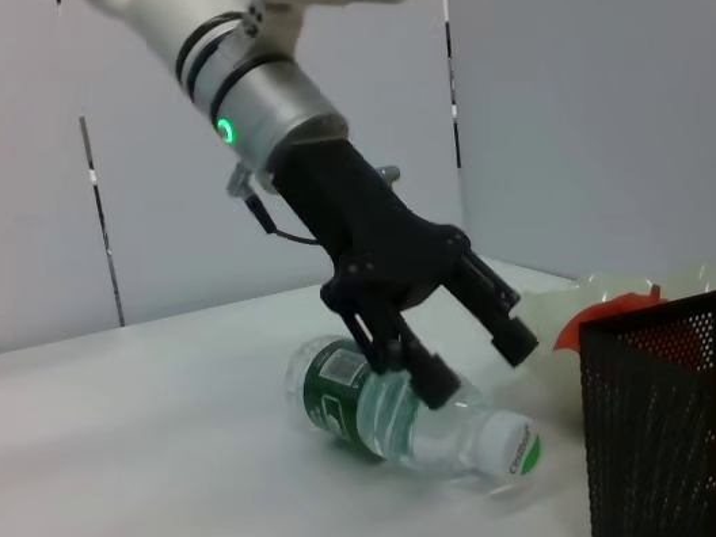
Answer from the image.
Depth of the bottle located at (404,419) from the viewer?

43.7 cm

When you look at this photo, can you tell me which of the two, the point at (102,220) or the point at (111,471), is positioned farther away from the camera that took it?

the point at (102,220)

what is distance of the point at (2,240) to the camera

81.3 cm

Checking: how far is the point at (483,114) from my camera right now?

89.8 cm

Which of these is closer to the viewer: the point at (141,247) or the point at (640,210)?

the point at (640,210)

